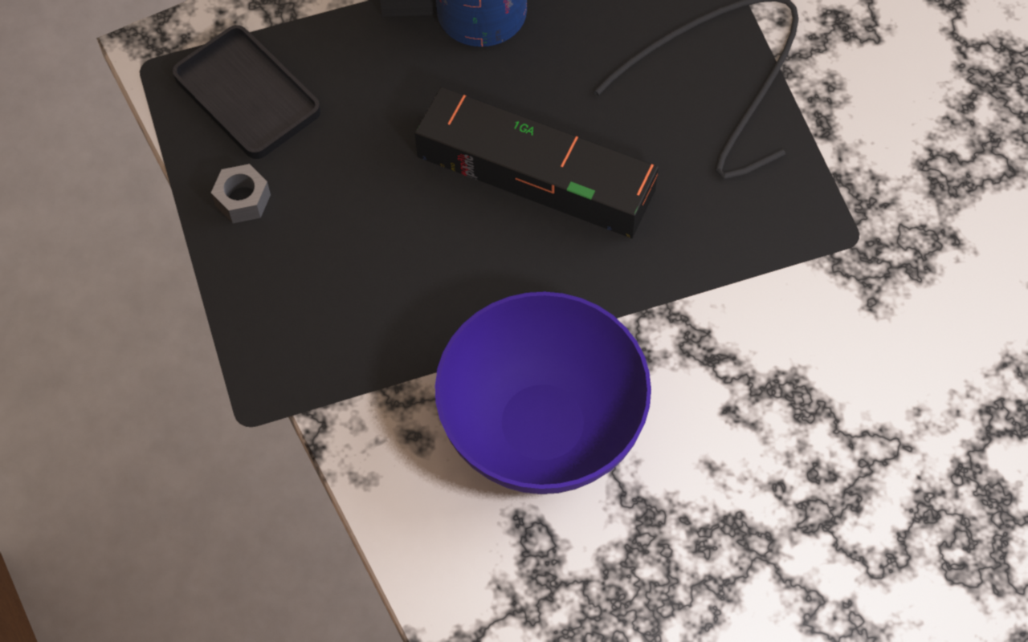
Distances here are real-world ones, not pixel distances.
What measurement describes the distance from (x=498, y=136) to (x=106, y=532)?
1.044 meters

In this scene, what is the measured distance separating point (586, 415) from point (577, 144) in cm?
22.0

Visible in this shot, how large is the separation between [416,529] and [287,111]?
0.377 metres

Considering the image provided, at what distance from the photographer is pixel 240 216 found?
4.377 feet

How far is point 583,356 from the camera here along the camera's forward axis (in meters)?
1.264

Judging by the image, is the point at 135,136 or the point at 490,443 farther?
the point at 135,136

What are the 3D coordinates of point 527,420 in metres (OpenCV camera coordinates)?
(0.010, 0.074, 1.258)

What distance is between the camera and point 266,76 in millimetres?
1401

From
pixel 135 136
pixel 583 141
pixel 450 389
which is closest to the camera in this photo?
pixel 450 389

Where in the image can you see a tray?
(246, 91)

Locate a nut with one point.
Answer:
(236, 181)

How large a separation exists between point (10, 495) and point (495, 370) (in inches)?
44.13

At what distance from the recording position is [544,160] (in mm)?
1321

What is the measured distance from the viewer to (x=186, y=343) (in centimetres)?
226.7

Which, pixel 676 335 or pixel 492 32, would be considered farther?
pixel 492 32

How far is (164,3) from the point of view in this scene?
2.524 m

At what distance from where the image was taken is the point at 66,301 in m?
2.298

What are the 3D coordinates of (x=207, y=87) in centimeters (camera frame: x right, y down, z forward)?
(-25.2, -19.3, 139.7)

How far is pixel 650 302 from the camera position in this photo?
4.282 ft
